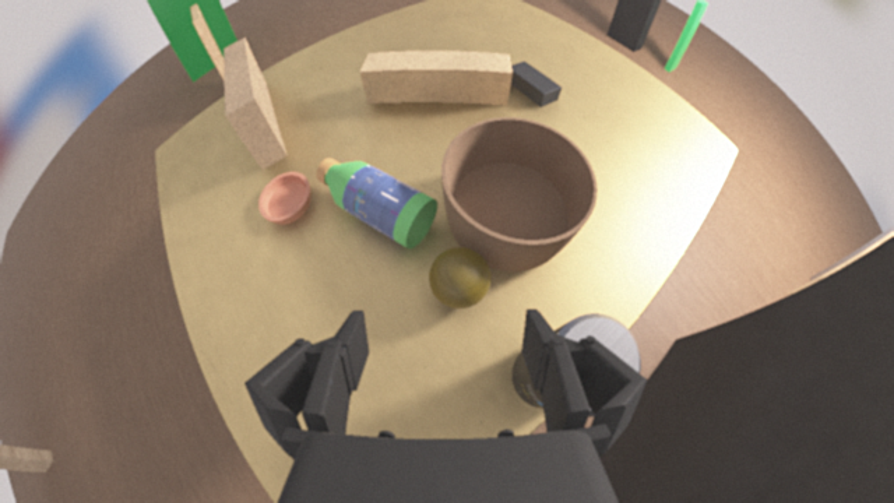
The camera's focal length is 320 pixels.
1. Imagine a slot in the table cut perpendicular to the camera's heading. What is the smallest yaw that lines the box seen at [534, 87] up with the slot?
55°.
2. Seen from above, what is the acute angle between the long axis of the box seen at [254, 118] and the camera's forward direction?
29°.
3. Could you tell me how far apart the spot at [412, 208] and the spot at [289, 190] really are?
0.19 metres.
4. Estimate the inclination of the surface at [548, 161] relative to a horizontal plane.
86°.
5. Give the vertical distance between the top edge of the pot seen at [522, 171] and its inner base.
0.07 metres.
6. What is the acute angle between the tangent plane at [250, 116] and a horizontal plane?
90°.
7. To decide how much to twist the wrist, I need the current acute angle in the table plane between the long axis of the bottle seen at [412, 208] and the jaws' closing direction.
33°.
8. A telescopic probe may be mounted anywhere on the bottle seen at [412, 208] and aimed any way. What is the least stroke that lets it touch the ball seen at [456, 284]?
0.03 metres.
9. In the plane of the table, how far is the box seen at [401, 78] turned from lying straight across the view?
3°.
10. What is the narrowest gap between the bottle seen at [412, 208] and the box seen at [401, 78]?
0.14 metres.
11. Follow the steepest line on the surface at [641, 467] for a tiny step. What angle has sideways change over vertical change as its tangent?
0°.
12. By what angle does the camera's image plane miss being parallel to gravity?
66°.
